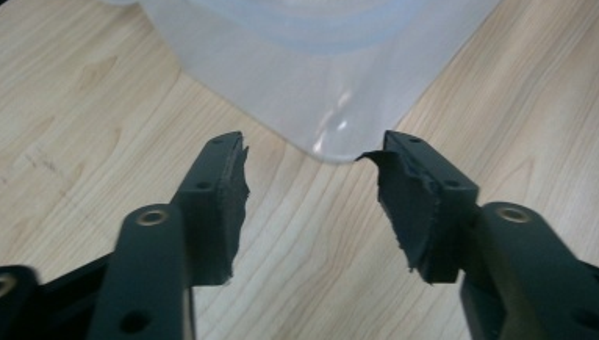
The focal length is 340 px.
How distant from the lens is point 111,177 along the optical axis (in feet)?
0.702

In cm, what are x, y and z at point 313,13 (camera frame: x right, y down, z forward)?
(1.1, -12.1, 26.2)

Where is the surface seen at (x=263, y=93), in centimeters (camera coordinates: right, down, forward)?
(-2.5, -5.2, 23.1)

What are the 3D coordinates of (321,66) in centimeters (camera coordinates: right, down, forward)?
(1.5, -7.2, 23.5)

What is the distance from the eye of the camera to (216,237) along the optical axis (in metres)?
0.079

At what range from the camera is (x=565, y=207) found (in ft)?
0.564

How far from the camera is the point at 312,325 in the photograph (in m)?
0.162

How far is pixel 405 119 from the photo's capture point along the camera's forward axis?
20.7 cm

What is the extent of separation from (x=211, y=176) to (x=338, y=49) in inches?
7.26

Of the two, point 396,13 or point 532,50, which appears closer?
point 532,50

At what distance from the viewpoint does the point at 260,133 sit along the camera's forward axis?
215mm

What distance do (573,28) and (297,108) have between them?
185 millimetres

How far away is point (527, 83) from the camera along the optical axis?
0.207 m

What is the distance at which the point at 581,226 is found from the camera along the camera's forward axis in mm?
167

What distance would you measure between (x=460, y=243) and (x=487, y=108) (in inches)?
5.99

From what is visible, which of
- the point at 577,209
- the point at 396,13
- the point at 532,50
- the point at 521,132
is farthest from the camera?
the point at 396,13

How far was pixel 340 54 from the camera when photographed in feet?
0.780

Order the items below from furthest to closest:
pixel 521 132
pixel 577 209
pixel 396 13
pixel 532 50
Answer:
pixel 396 13 → pixel 532 50 → pixel 521 132 → pixel 577 209

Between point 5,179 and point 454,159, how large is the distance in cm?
28.9

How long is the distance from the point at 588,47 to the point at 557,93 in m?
0.042

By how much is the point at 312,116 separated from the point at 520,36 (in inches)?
5.79

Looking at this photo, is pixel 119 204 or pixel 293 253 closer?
pixel 293 253
